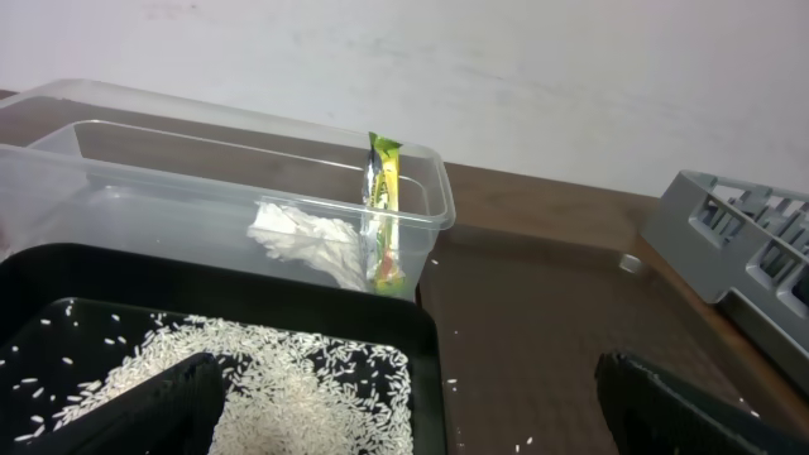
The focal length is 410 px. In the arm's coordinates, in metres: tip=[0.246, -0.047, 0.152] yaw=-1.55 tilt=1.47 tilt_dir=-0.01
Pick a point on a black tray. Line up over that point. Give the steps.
Black tray: at (52, 273)
Going straight down, the gripper lands: below the picture
Gap right in the picture ≈ -0.200 m
Gap up in the picture ≈ 0.144 m
Picture right, in the arm's axes = (cos(yaw), sin(yaw)) = (cos(-1.55), sin(-1.55)) = (0.021, -1.000)
Picture up, in the arm's axes = (-sin(yaw), cos(yaw)) = (1.000, 0.021)
Move = gap right * picture right + gap up * picture up = -0.200 * (0.021, -1.000) + 0.144 * (1.000, 0.021) = (0.140, 0.203) m
Goal = tip + move = (0.246, -0.047) + (0.140, 0.203) = (0.386, 0.156) m
Length of the move = sqrt(0.140^2 + 0.203^2) = 0.247 m
Already lined up (within 0.02 m)? 0.247 >= 0.02, so no
